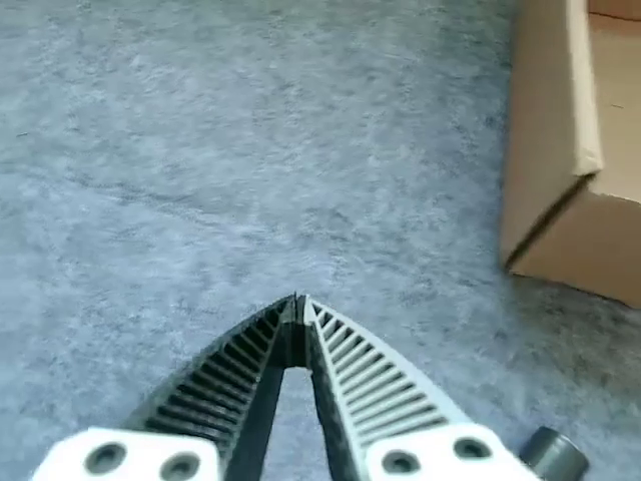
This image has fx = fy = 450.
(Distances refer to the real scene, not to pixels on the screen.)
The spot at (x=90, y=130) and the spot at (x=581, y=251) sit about 8.4 inches from each other.
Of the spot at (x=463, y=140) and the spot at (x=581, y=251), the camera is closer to the spot at (x=581, y=251).
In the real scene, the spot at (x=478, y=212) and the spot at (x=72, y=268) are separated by 6.7 inches, point to point.
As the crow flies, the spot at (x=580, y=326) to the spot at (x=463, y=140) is 3.8 inches.
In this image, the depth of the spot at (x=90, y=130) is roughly 8.5 inches.
